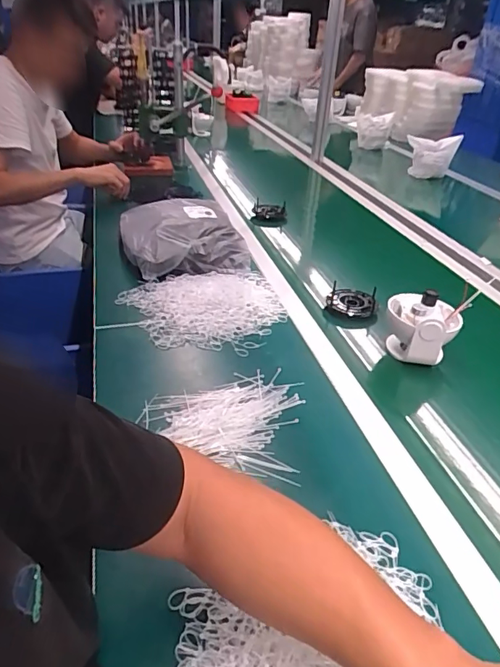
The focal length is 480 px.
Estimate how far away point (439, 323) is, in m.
0.744
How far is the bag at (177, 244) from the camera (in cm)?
107.4
